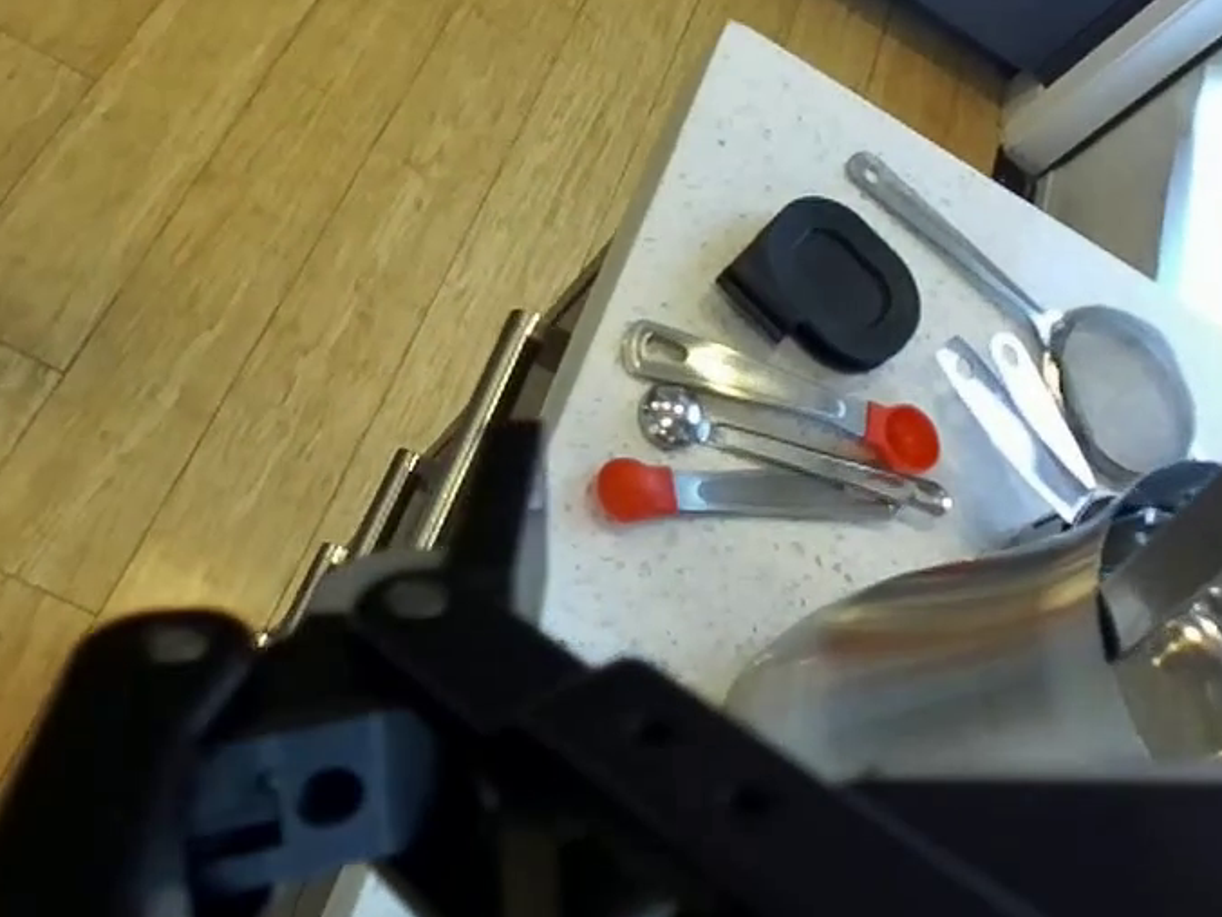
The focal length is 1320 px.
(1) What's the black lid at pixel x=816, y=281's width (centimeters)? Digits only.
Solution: 6.2
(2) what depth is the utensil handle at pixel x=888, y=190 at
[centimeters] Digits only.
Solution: 49.6
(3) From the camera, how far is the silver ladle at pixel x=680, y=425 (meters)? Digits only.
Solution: 0.412
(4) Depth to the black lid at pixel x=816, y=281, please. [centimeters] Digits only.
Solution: 45.0
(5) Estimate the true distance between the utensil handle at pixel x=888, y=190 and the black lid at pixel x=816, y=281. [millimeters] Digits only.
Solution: 67
